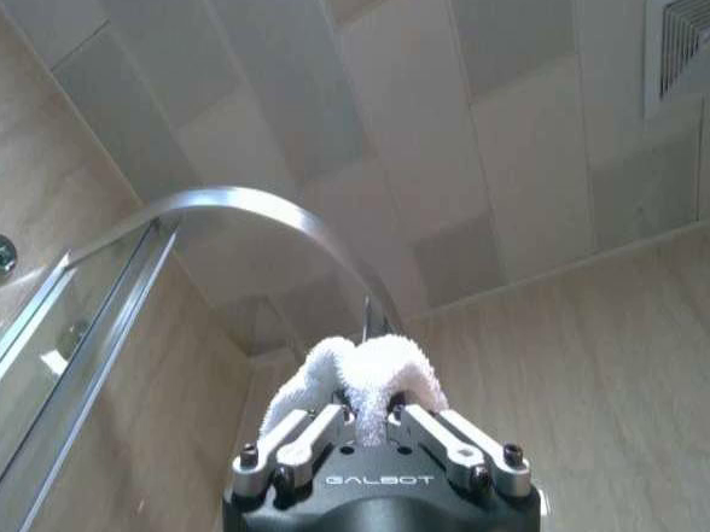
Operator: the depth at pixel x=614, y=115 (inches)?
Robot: 46.0
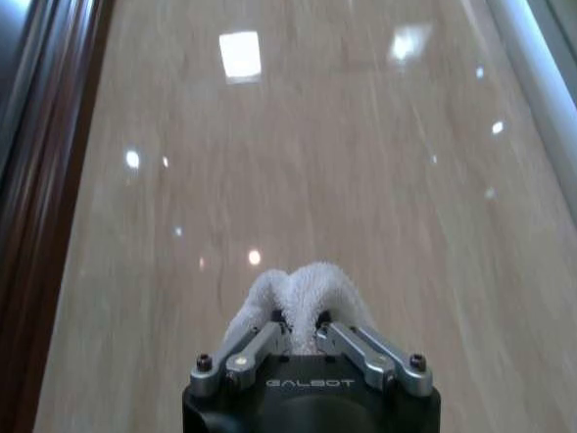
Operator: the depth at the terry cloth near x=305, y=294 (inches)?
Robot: 8.3
